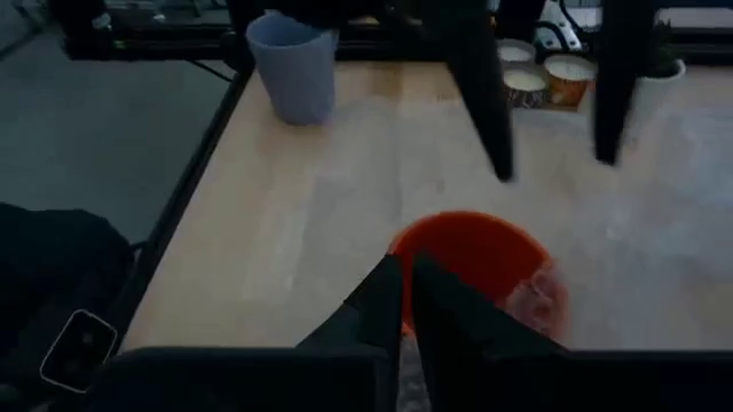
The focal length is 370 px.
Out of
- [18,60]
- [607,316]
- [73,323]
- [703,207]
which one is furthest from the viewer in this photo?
[18,60]

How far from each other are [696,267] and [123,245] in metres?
0.483

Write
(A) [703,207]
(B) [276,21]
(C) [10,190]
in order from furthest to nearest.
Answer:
(C) [10,190]
(B) [276,21]
(A) [703,207]

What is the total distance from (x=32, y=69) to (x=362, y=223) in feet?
8.987

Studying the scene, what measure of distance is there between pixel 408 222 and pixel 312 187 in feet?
0.341

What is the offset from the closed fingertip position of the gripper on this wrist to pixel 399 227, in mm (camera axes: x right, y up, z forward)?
(16, 1, 226)

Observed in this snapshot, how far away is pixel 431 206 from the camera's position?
35.1 centimetres

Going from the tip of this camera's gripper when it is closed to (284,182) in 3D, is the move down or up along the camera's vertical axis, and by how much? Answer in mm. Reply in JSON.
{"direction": "up", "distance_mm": 44}

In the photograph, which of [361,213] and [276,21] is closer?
[361,213]

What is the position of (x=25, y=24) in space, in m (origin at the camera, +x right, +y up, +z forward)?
(-2.294, 1.224, 2.464)

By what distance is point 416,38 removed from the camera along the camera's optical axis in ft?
1.729

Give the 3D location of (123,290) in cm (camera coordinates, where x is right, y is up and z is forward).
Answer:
(-19.5, -6.5, 29.1)

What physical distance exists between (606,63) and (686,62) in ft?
1.899

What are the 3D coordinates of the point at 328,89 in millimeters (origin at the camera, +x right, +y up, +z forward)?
(-48, 136, 428)

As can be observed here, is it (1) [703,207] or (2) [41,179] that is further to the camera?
(2) [41,179]

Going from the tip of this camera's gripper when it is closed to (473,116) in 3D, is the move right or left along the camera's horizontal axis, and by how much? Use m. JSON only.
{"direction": "right", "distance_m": 0.022}

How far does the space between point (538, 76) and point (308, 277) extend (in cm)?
35.5

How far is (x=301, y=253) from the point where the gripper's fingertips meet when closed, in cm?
22.2

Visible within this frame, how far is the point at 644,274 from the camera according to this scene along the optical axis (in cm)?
29.8

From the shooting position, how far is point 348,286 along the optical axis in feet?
0.975

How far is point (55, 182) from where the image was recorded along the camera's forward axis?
4.926 ft

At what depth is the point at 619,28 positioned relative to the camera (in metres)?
0.093

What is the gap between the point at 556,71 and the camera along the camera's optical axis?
42.8 cm

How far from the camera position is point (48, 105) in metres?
1.864

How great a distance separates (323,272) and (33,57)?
2.902m

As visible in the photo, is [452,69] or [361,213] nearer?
[452,69]

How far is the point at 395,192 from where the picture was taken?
36.4 centimetres
